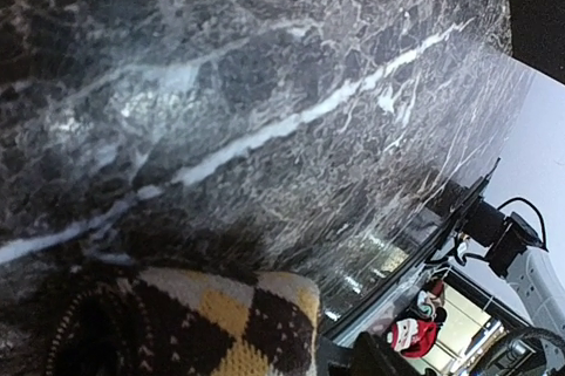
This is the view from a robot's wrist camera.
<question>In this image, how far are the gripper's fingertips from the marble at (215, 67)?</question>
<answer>Approximately 7.1 cm.</answer>
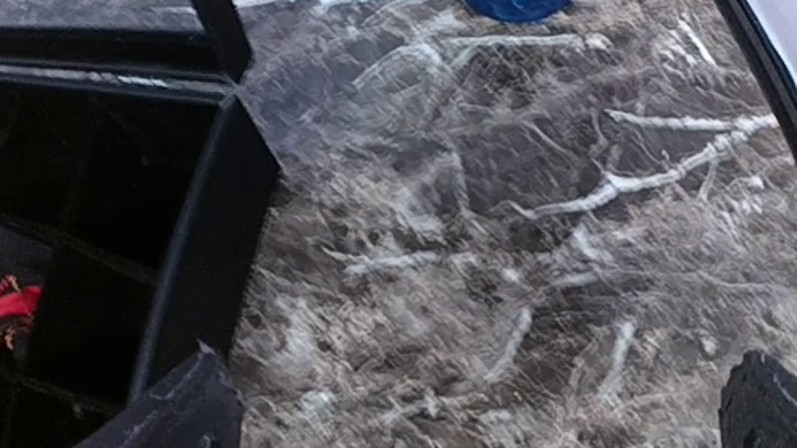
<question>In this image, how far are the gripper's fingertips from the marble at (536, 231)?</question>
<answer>Approximately 20.1 cm.</answer>
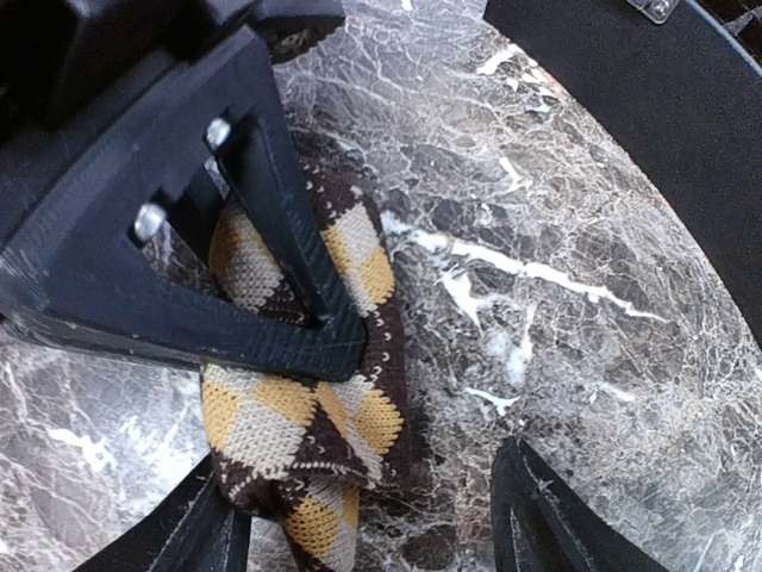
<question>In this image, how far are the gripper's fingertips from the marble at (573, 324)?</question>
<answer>Approximately 8.8 cm.</answer>
